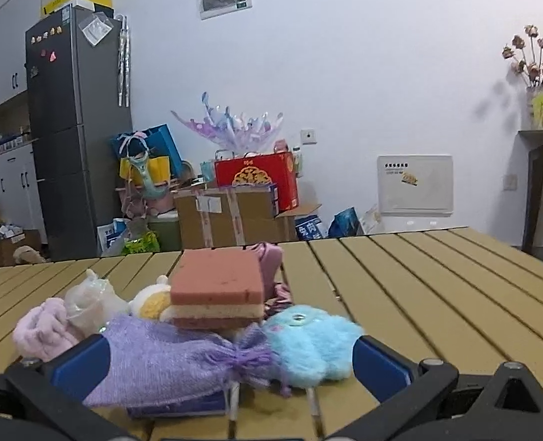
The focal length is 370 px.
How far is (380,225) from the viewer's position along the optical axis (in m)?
1.994

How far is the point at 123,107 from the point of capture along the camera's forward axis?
7.774 ft

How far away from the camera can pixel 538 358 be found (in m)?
0.251

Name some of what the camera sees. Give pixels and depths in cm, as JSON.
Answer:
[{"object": "sponge", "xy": [216, 290], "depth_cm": 27.1}, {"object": "purple pouch", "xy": [171, 360], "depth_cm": 23.3}]

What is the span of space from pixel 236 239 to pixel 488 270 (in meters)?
1.327

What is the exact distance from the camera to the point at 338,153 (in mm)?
2086

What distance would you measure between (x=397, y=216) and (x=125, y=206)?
1.622 m

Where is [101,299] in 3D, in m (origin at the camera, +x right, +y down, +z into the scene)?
(-0.158, 0.072, 0.316)

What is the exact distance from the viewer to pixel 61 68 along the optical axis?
75.90 inches

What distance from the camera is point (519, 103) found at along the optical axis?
1.663 m

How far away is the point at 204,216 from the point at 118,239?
676mm

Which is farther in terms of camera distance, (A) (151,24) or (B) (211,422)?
(A) (151,24)

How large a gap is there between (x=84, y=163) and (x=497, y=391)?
2314mm

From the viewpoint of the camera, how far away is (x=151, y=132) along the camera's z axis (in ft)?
7.065

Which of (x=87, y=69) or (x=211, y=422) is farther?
(x=87, y=69)

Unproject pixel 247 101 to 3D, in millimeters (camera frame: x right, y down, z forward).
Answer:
(-132, -724, 2194)

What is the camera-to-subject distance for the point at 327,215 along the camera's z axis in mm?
2159
